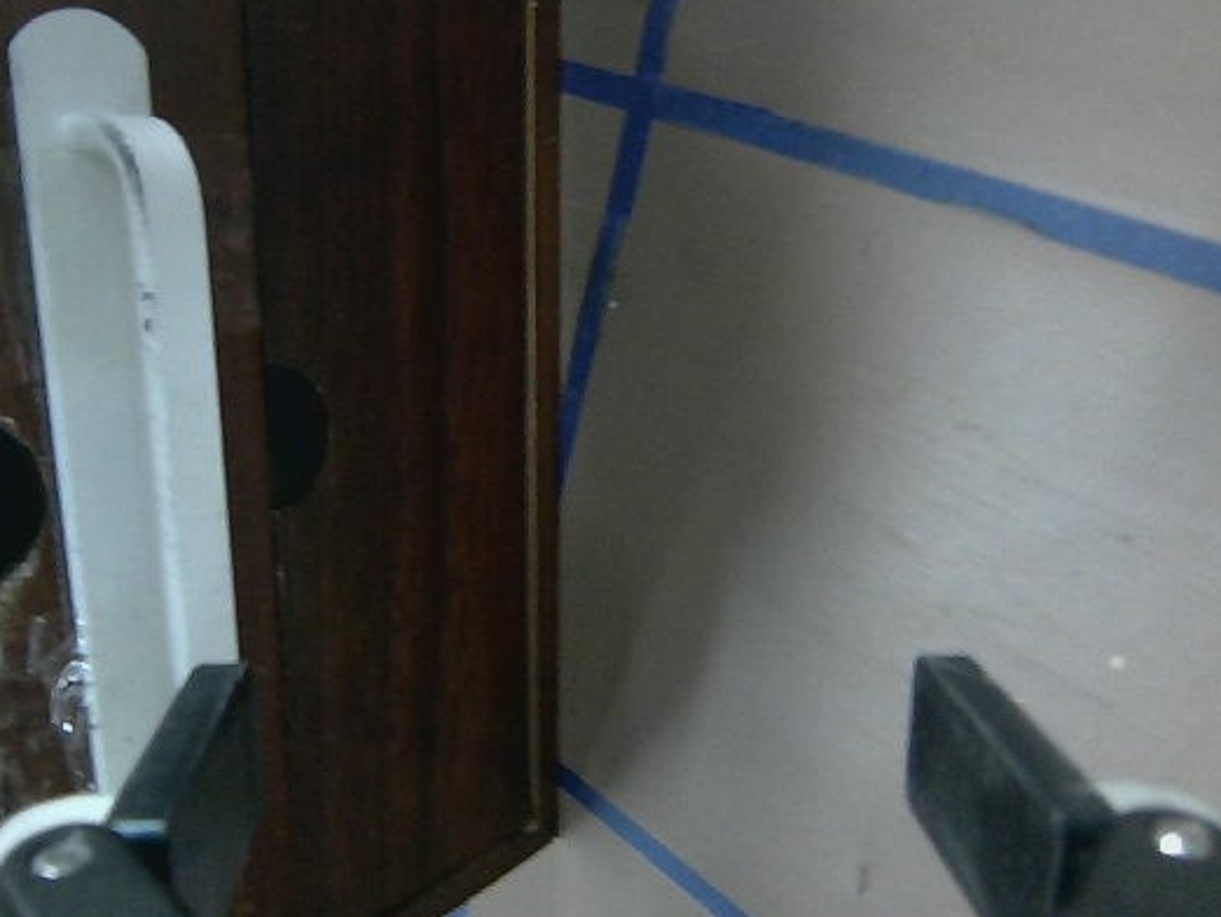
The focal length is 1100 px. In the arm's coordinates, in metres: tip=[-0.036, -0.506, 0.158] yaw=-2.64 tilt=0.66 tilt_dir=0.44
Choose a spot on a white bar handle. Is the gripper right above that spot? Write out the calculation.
White bar handle: pixel (115, 211)
Spot straight below the gripper: (933, 475)
Error right in the image ~ -0.120 m
Error up in the image ~ 0.069 m
Image right, in the arm's axes = (cos(yaw), sin(yaw)) = (cos(-2.64), sin(-2.64)) = (-0.877, -0.481)
Image up, in the arm's axes = (-sin(yaw), cos(yaw)) = (0.481, -0.877)
Move = error right * image right + error up * image up = -0.120 * (-0.877, -0.481) + 0.069 * (0.481, -0.877) = (0.138, -0.003) m
Goal = tip + move = (-0.036, -0.506) + (0.138, -0.003) = (0.102, -0.509) m
Length of the move = sqrt(0.138**2 + (-0.003)**2) = 0.138 m
Lined up (within 0.02 m)? 0.138 >= 0.02, so no
